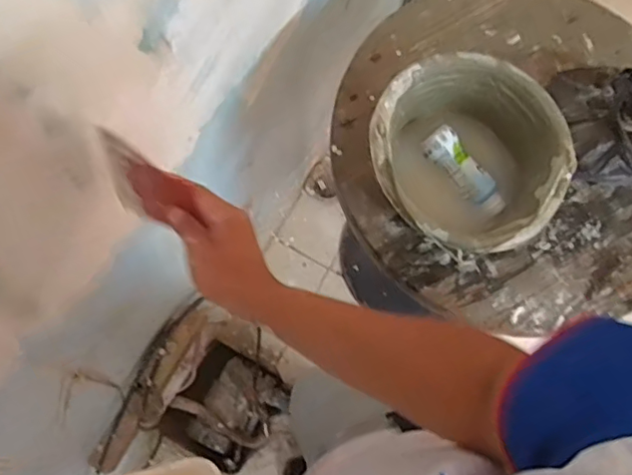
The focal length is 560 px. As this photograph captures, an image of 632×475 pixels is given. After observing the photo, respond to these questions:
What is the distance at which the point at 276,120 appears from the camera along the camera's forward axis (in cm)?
127.6

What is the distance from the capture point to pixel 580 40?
0.931 metres

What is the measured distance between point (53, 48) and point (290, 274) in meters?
1.110

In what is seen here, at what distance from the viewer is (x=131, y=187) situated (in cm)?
55.4

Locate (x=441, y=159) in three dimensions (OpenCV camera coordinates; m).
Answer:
(0.171, -0.107, 0.770)

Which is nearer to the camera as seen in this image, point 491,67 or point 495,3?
point 491,67

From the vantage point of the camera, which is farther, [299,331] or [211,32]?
[211,32]

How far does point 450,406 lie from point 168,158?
465 millimetres

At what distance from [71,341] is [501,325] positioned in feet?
1.967

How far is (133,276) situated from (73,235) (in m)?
0.245

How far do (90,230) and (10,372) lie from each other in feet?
0.598

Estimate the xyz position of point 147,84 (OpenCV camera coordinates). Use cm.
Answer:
(-17.3, -15.6, 57.5)

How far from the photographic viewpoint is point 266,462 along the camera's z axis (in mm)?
1404

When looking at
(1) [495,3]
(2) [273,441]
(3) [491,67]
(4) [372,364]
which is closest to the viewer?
(4) [372,364]

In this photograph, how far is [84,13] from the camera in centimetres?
44.0

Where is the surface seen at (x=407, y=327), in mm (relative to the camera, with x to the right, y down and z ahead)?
(77, 76, 474)

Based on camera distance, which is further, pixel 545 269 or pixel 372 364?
pixel 545 269

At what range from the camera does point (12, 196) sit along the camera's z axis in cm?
48.2

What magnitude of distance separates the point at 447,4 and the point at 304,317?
67.5cm

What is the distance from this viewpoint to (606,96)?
775mm

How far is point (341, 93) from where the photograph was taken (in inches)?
35.10

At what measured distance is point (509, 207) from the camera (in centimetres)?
80.5

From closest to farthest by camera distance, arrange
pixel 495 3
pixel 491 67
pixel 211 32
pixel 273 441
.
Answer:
pixel 211 32 < pixel 491 67 < pixel 495 3 < pixel 273 441
